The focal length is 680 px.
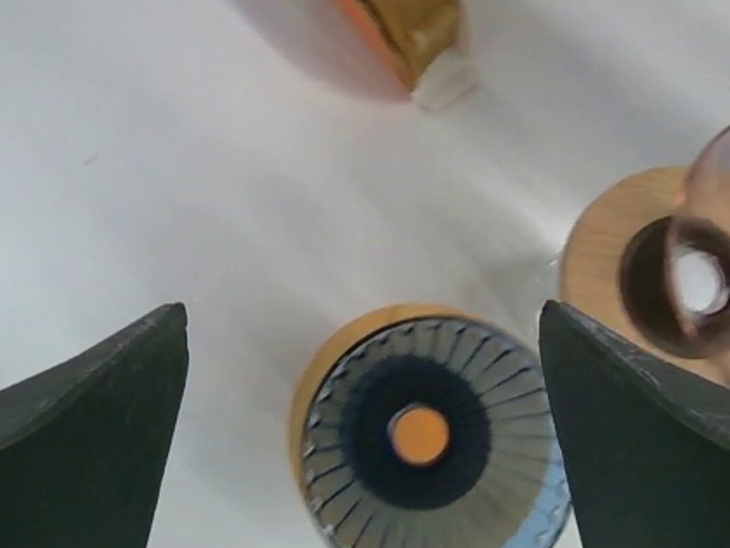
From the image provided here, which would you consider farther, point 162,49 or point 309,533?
point 162,49

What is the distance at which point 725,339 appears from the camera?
31.7cm

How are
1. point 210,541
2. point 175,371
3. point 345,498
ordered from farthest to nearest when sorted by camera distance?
point 210,541 > point 345,498 > point 175,371

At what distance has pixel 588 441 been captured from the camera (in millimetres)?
119

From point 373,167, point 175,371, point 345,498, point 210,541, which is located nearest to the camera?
point 175,371

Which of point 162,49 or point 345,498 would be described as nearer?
point 345,498

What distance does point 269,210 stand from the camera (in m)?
0.474

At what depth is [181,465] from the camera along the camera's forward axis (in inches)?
17.58

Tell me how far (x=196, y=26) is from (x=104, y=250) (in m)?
0.178

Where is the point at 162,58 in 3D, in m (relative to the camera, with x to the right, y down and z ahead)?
(-0.149, -0.159, 0.491)

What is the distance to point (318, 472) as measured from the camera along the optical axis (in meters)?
0.309

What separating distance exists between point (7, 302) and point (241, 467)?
195mm

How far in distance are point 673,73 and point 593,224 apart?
0.237 m

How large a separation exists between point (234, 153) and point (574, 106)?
24.9 cm

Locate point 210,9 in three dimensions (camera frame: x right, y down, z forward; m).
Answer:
(-0.116, -0.198, 0.497)

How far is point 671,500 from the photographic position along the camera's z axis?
8.7cm

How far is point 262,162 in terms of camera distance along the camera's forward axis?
0.479 metres

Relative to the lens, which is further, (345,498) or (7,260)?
(7,260)

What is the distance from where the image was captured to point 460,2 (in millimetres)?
439

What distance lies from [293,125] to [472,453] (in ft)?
0.902

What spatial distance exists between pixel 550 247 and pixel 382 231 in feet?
0.387

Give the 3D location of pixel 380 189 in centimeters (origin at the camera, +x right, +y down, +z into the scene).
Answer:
(1.1, -6.0, 47.7)

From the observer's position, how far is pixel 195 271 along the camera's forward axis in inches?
18.37
